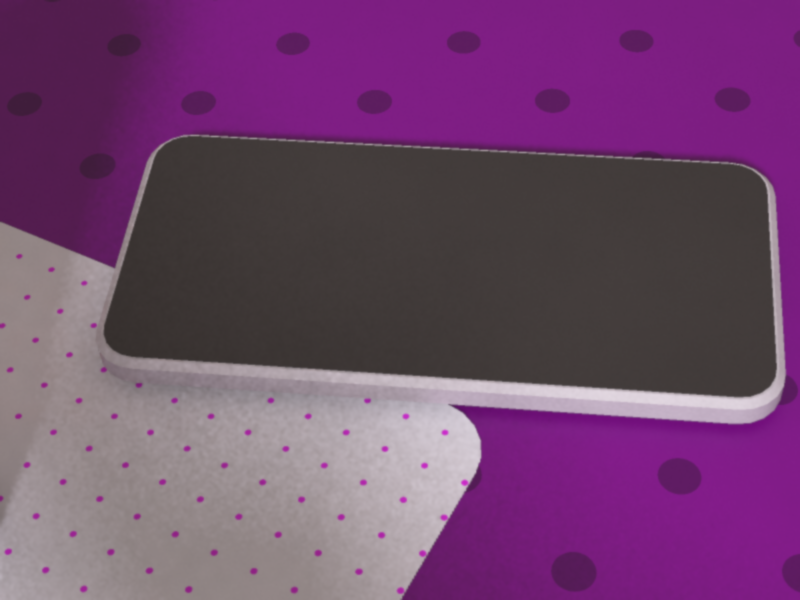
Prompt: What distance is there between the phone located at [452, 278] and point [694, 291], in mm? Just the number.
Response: 53

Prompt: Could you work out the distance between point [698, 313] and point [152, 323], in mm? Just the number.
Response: 118

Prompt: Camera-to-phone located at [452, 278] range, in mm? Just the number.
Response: 344

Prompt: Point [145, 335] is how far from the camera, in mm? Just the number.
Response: 336

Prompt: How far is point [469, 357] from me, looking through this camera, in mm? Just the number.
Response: 329

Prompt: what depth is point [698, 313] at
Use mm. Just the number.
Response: 335

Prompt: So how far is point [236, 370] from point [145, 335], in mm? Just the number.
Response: 22

